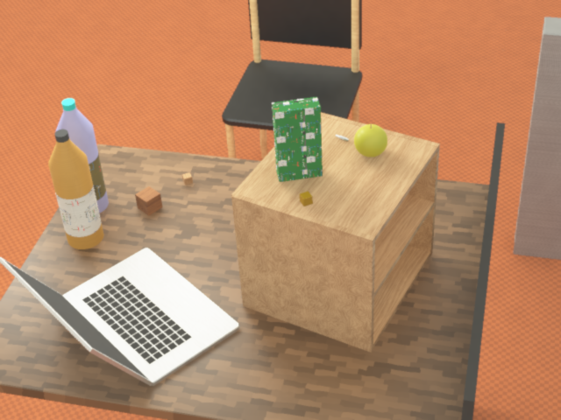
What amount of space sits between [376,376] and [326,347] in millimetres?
130

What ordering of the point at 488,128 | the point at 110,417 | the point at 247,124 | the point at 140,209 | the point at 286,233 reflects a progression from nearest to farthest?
1. the point at 286,233
2. the point at 140,209
3. the point at 110,417
4. the point at 247,124
5. the point at 488,128

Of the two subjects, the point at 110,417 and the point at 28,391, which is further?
the point at 110,417

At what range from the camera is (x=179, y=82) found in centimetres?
455.9

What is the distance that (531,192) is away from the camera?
3.37 metres

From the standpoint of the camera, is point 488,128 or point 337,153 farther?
point 488,128

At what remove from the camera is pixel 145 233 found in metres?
2.42

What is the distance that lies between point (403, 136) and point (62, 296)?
0.84 meters

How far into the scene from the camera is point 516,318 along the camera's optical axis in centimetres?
333.0

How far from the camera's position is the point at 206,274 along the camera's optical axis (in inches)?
90.26

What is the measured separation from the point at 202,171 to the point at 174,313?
0.52 meters

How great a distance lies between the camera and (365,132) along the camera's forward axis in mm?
2049

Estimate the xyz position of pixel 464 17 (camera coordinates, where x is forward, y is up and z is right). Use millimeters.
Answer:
(4886, 946, 903)

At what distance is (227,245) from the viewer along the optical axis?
2.37 m

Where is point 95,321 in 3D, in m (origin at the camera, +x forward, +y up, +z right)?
(2.177, -0.245, -0.404)

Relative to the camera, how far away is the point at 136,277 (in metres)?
2.28

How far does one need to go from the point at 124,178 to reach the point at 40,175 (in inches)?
62.59
